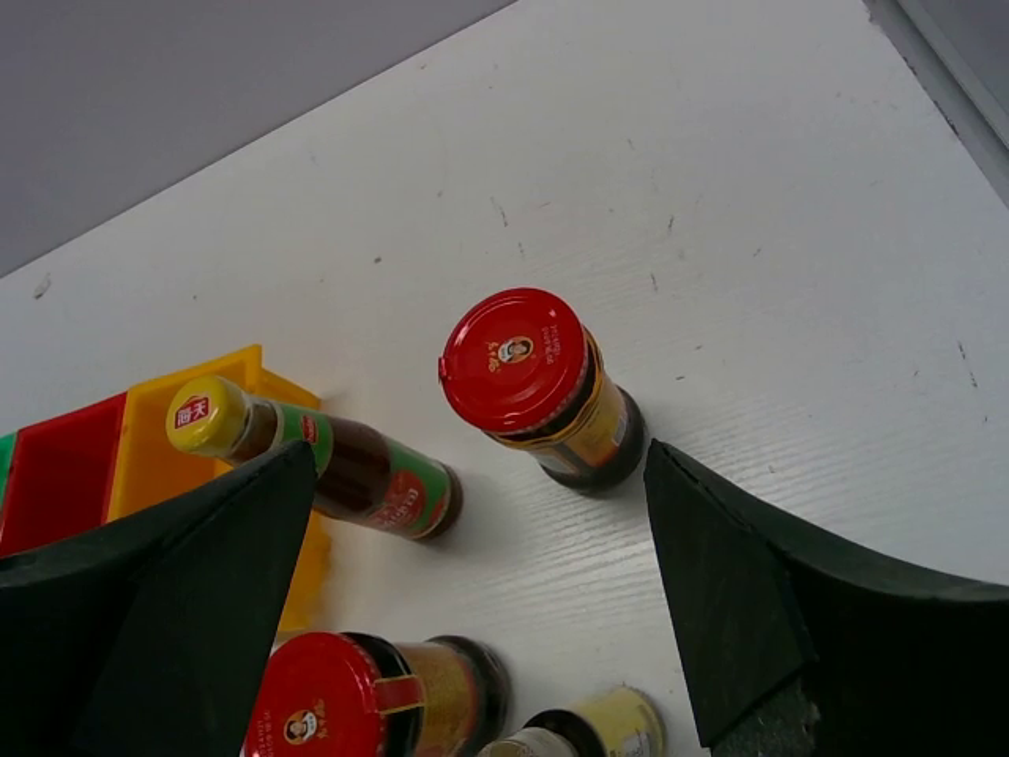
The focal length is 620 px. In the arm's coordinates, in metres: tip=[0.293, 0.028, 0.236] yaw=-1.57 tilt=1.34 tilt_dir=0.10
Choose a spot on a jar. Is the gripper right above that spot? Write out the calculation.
Jar: pixel (524, 377)
Where the gripper would land: (660, 576)
Error right in the image ≈ -0.022 m
Error up in the image ≈ 0.063 m
Image right, in the arm's axes = (cos(yaw), sin(yaw)) = (cos(-1.57), sin(-1.57)) = (0.001, -1.000)
Image up, in the arm's axes = (-sin(yaw), cos(yaw)) = (1.000, 0.001)
Move = error right × image right + error up × image up = -0.022 × (0.001, -1.000) + 0.063 × (1.000, 0.001) = (0.063, 0.022) m
Goal = tip + move = (0.293, 0.028) + (0.063, 0.022) = (0.356, 0.050) m
Distance to move = √(0.063² + 0.022²) = 0.067 m
Lined up (within 0.02 m)? 0.067 ≥ 0.02, so no
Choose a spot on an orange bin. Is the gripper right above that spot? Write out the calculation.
Orange bin: pixel (155, 472)
Where the gripper would land: (660, 576)
Error right in the image ≈ -0.335 m
Error up in the image ≈ 0.079 m
Image right, in the arm's axes = (cos(yaw), sin(yaw)) = (cos(-1.57), sin(-1.57)) = (0.001, -1.000)
Image up, in the arm's axes = (-sin(yaw), cos(yaw)) = (1.000, 0.001)
Move = error right × image right + error up × image up = -0.335 × (0.001, -1.000) + 0.079 × (1.000, 0.001) = (0.079, 0.335) m
Goal = tip + move = (0.293, 0.028) + (0.079, 0.335) = (0.372, 0.363) m
Distance to move = √(0.079² + 0.335²) = 0.344 m
Lined up (within 0.02 m)? 0.344 ≥ 0.02, so no
